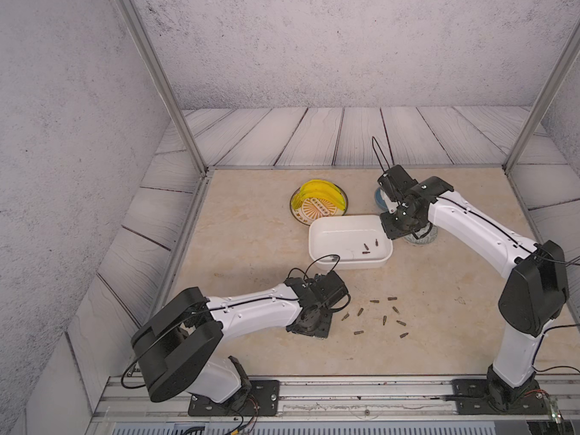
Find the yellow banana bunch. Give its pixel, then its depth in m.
(315, 188), 1.093 m
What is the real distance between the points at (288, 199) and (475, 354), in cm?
71.3
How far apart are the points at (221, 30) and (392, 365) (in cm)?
98.8
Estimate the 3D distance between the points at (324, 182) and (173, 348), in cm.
73.5
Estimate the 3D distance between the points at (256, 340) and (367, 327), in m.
0.291
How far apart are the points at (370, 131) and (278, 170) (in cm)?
38.2
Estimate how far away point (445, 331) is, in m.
0.846
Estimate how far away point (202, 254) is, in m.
1.002
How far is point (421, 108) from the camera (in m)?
1.083
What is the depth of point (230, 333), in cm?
46.9
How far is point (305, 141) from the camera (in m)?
1.187
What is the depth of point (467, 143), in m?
1.194
